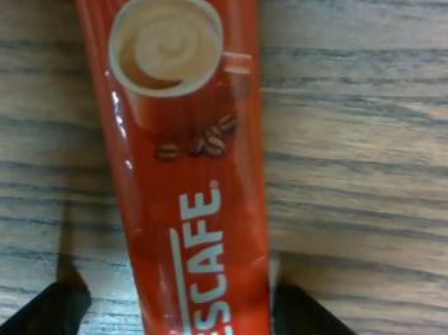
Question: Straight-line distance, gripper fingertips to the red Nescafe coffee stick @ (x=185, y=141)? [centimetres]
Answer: 4.4

